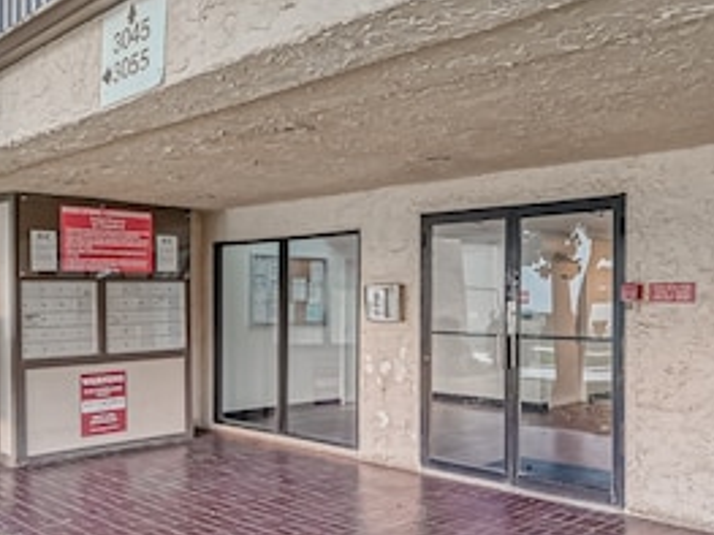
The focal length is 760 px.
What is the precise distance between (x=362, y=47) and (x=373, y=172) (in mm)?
3369

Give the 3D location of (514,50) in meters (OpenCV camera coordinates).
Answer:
(0.61, -0.82, 2.85)

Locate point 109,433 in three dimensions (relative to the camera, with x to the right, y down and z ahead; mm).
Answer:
(-2323, 1642, 7958)

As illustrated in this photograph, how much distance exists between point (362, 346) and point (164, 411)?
8.03 ft

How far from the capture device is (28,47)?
14.7ft

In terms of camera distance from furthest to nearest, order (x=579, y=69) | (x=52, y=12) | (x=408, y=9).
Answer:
(x=52, y=12) > (x=579, y=69) > (x=408, y=9)

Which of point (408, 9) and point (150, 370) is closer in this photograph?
point (408, 9)

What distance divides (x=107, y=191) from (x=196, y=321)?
2056 millimetres

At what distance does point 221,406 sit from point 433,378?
3.31 metres

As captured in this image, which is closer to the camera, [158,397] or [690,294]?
[690,294]

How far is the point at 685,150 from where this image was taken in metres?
4.77

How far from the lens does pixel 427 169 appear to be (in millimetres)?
5819

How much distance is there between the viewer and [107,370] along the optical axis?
798 centimetres

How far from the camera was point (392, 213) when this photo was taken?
268 inches

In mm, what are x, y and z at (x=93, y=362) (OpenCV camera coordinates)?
(-2442, 937, 7902)

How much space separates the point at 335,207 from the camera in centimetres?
739

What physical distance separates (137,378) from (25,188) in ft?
6.90

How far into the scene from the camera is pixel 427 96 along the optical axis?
12.0ft

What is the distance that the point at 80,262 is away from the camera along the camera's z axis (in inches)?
304

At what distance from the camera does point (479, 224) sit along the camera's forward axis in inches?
244

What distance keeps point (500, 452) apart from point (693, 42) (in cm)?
404

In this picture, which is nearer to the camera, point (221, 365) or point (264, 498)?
point (264, 498)

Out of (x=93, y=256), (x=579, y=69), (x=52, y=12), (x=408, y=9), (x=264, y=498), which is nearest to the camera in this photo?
(x=408, y=9)
